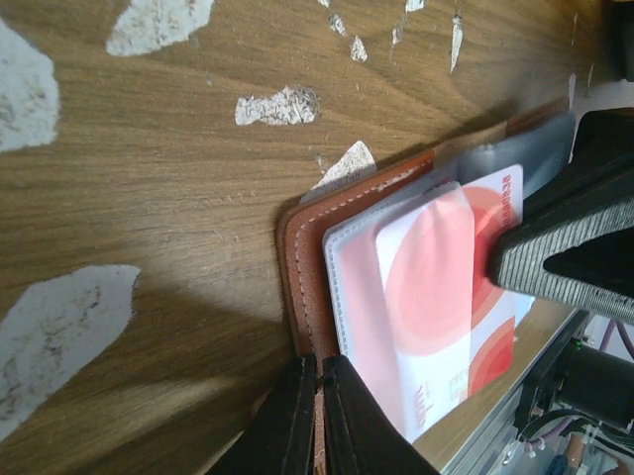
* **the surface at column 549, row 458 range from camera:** 63.1 centimetres
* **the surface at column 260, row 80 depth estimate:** 6.9 centimetres
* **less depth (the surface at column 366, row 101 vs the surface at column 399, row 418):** the surface at column 366, row 101
